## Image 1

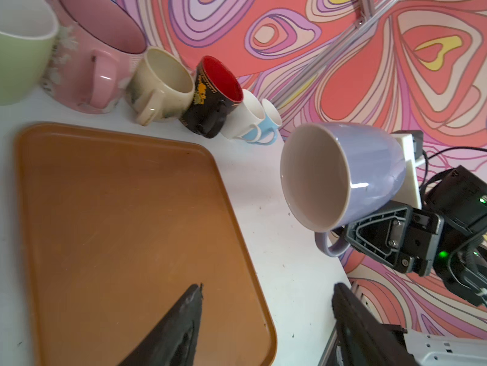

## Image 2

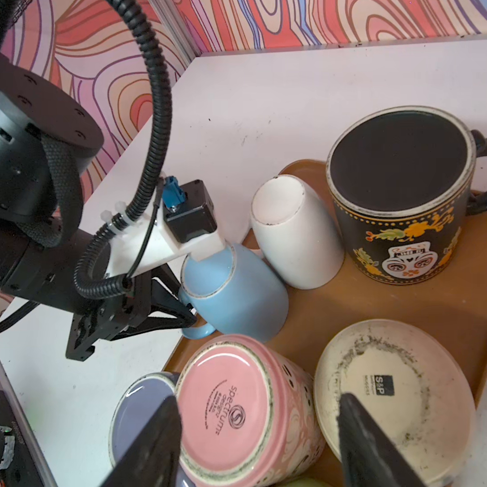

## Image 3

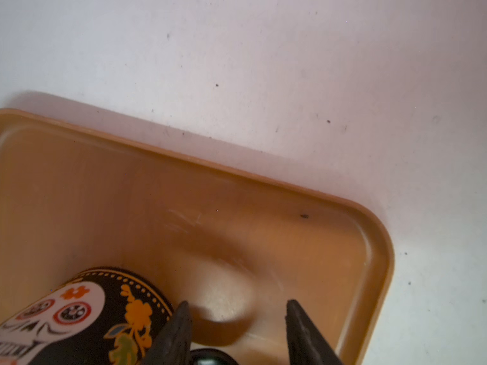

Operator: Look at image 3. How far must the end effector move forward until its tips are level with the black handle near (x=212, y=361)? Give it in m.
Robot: 0.012
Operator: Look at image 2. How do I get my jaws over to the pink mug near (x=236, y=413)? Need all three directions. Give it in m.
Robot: 0.008 to the left / 0.088 down / 0.060 forward
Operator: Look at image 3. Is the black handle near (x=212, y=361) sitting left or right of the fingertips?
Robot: left
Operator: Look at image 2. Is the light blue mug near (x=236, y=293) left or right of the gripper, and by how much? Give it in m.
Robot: 0.011 to the left
